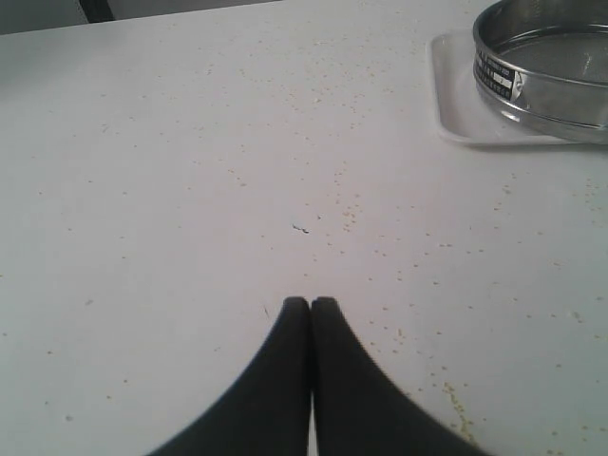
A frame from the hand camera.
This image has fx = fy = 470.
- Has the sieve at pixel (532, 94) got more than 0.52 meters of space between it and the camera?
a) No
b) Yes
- a
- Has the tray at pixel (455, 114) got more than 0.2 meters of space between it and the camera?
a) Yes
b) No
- a
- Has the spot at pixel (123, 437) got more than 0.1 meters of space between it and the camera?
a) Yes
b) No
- a
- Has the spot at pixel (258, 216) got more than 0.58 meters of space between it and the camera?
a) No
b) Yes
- a
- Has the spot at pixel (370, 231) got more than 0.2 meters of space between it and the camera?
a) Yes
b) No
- a
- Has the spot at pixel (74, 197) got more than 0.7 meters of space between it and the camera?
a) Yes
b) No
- b
